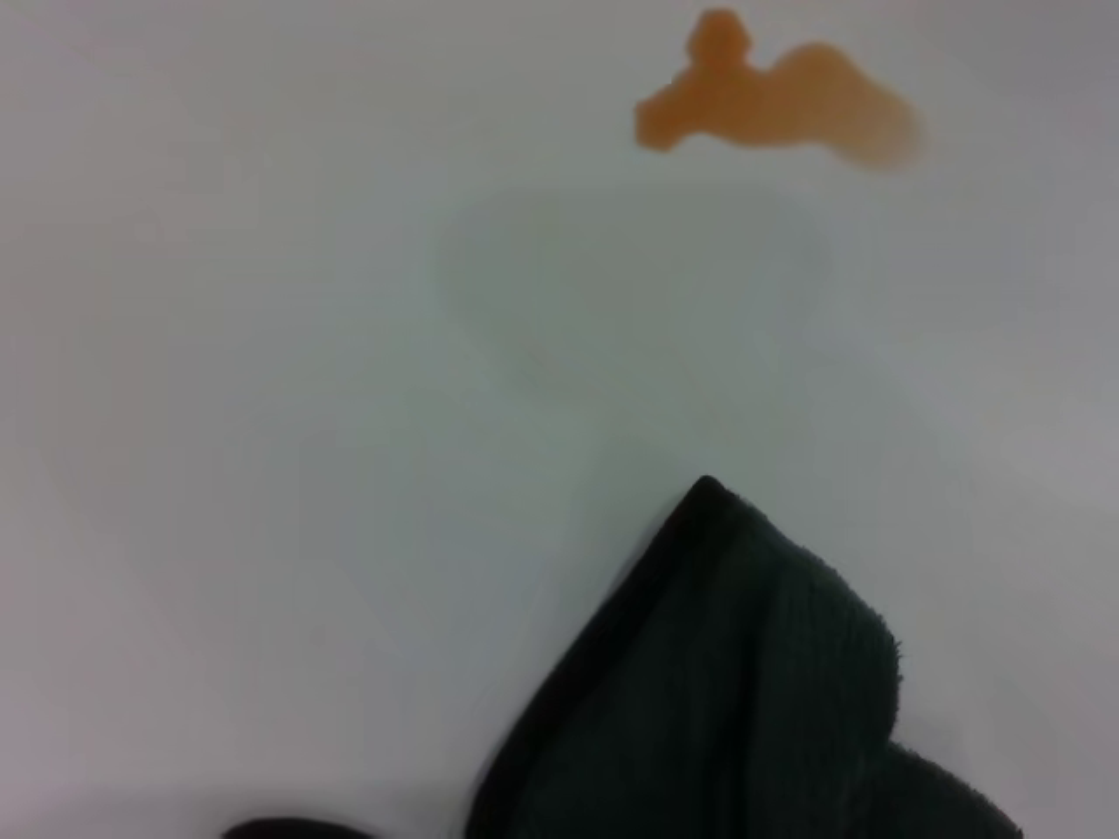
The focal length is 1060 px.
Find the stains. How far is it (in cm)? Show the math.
Position in the image: (770, 107)
Opposite edges: (674, 78), (901, 97)
Apparent span = √((901 - 674)² + (97 - 78)²) = 228 px
Actual span ≈ 6.8 cm
Distance from the camera = focal length · actual span / apparent span = 1060 · 6.8 / 228 = 31.6 cm
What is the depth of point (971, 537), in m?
0.25
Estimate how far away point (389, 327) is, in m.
0.26
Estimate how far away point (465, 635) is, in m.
0.23
